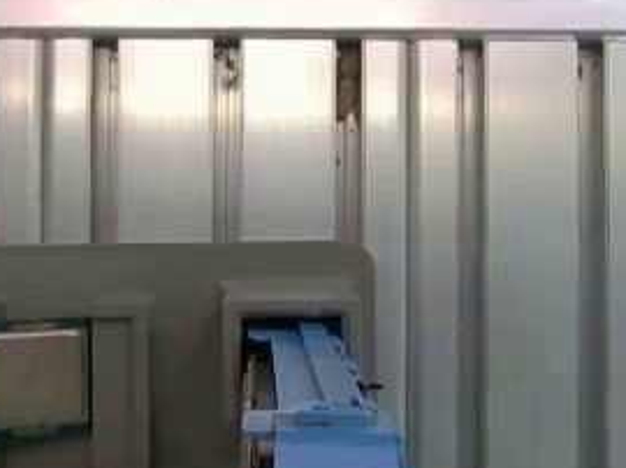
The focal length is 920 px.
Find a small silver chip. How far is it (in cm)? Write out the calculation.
Position in the image: (31, 367)
Endpoints: (32, 327), (32, 434)
Apparent span = 434 - 327 = 107 px
Actual span ≈ 3.3 cm
Depth = focal length · actual span / apparent span = 920 · 3.3 / 107 = 28.4 cm
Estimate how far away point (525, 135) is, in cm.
30.4
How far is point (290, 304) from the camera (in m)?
0.268
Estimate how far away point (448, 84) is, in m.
0.304
